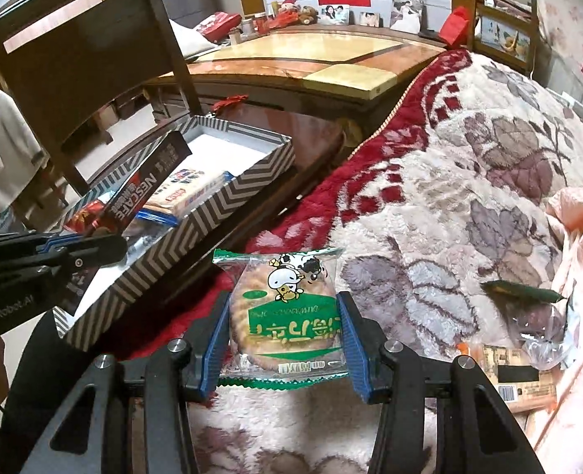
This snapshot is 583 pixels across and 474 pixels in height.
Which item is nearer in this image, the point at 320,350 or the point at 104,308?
the point at 320,350

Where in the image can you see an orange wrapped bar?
(511, 368)

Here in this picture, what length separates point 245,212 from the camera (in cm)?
26.4

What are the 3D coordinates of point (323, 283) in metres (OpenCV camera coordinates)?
(0.013, 0.019, 0.104)

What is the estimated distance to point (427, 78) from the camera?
346 mm

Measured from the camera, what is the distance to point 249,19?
1.126 m

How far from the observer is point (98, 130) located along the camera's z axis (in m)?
1.681

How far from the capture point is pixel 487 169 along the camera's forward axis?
295 mm

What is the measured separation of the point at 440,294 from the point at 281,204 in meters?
0.188

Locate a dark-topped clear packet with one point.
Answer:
(536, 310)

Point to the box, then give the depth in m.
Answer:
(187, 236), 0.227 m

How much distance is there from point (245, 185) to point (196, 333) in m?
0.194

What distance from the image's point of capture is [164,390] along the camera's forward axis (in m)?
0.054

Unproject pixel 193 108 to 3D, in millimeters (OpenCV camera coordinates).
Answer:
(-224, -296, 505)

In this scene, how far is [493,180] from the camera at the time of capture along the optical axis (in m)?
0.284

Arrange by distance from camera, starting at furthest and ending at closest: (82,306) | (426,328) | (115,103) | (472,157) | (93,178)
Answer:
(115,103) > (93,178) > (472,157) > (82,306) > (426,328)

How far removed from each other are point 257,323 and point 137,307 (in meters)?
0.175

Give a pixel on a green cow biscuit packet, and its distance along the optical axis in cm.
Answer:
(286, 310), 10.2 cm

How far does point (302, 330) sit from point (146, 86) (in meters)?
1.620

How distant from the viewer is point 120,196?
13.7 centimetres

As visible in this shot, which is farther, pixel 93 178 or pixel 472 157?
pixel 93 178

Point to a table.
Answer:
(308,62)
